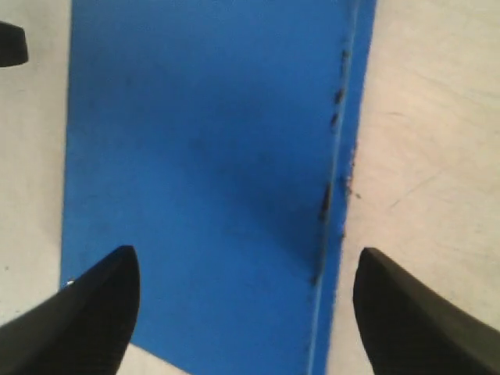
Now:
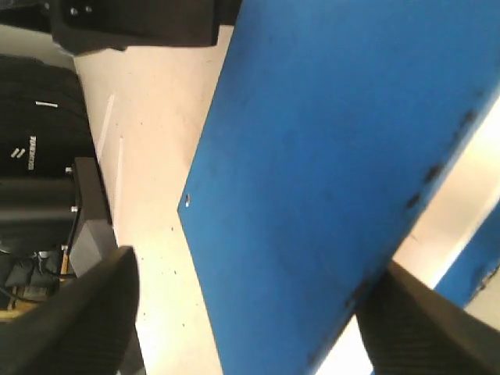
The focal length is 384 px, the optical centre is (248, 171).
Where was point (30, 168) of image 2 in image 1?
out of view
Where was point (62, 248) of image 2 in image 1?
out of view
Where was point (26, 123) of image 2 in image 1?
out of view
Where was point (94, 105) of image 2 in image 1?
out of view
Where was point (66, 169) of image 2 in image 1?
out of view
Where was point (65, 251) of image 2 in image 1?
out of view
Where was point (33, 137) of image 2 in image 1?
out of view
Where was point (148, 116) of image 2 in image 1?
out of view
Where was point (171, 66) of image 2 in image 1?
out of view
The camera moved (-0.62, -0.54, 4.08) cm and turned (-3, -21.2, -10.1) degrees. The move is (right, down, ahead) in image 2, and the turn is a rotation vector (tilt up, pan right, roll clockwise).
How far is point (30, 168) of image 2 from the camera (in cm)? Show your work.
Same point in image 1: out of view, so can't triangulate
Depth by eye: about 48.4 cm
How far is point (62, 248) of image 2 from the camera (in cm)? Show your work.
Same point in image 1: out of view, so can't triangulate
Depth by eye: about 49.9 cm
